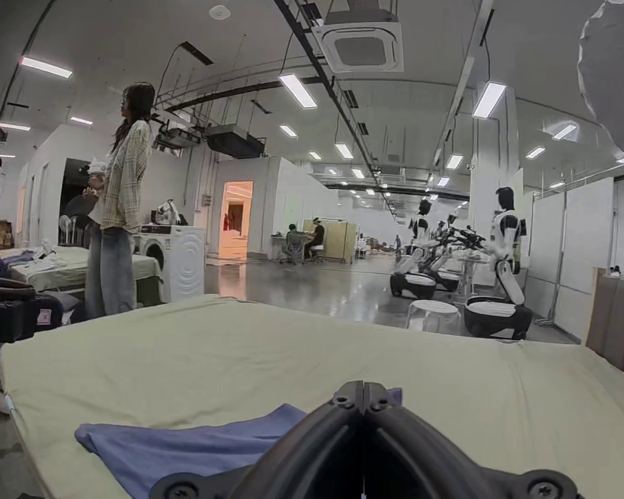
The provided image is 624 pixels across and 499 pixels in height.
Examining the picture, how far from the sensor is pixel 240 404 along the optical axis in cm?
47.5

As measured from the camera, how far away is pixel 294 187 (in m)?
8.584

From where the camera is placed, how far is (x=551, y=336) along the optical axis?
1995 millimetres

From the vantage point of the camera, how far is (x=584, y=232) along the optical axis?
1.805 metres

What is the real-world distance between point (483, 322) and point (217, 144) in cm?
751.5

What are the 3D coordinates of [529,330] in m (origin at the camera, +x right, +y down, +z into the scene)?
(2.514, 0.922, 2.240)

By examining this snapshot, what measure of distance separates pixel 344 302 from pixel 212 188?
6599 millimetres

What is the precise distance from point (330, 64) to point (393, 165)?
618.6cm

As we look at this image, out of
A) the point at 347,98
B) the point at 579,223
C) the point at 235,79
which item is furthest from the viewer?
the point at 347,98

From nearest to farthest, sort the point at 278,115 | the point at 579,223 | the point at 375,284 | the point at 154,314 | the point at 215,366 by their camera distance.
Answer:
the point at 215,366 < the point at 154,314 < the point at 579,223 < the point at 375,284 < the point at 278,115

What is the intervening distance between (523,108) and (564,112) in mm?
1331

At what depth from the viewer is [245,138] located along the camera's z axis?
691.2 cm

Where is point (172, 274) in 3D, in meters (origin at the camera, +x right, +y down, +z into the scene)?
(-1.507, 0.238, 2.618)

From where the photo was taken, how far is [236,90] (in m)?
4.833

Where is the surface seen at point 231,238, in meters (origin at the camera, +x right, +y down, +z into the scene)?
(-2.650, -0.388, 8.465)

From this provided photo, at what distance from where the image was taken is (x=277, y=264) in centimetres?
733.7

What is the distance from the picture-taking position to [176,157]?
24.490 feet

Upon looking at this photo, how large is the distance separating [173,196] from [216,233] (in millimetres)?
1840

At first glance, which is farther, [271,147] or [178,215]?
[271,147]

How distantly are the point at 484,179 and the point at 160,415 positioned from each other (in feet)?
22.150

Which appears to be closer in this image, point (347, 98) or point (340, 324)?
point (340, 324)

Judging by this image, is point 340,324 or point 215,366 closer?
point 215,366

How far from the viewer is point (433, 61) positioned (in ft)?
15.385
